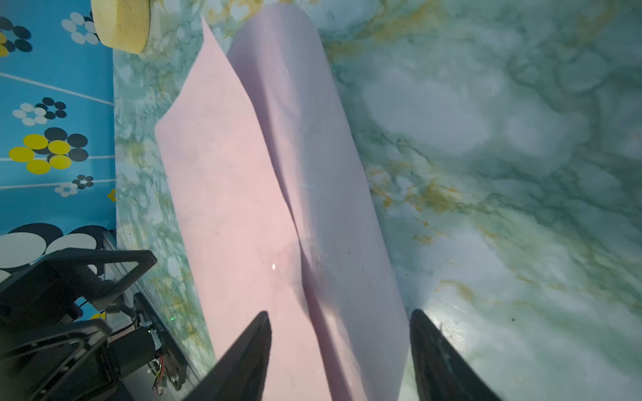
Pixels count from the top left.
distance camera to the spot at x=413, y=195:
155 millimetres
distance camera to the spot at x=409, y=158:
153 millimetres
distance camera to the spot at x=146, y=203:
399 millimetres
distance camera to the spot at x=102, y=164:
508 millimetres
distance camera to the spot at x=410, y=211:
157 millimetres
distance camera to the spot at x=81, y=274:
216 millimetres
